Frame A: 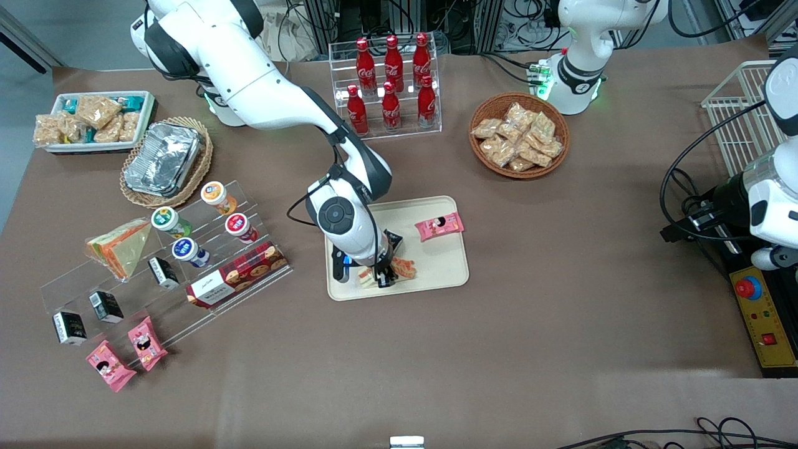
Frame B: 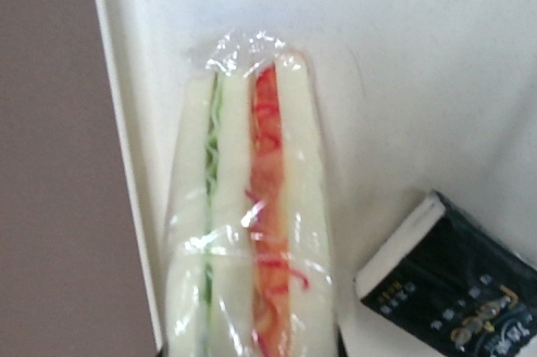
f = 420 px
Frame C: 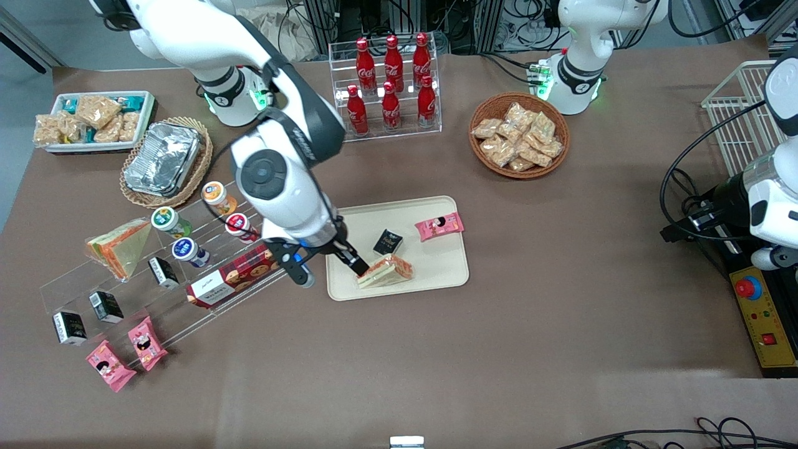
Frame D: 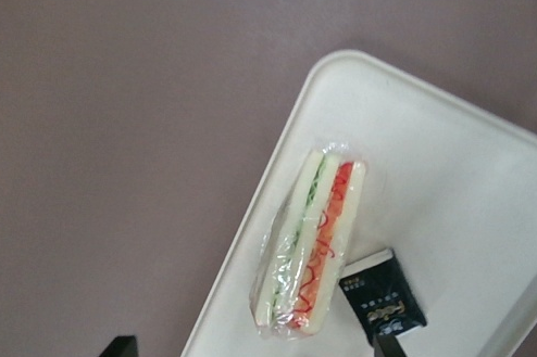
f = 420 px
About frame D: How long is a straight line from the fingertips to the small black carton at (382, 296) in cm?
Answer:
21.1 centimeters
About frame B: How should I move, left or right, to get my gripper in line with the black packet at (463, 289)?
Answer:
right
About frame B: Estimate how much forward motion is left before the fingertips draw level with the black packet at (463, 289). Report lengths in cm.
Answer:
0.9 centimeters
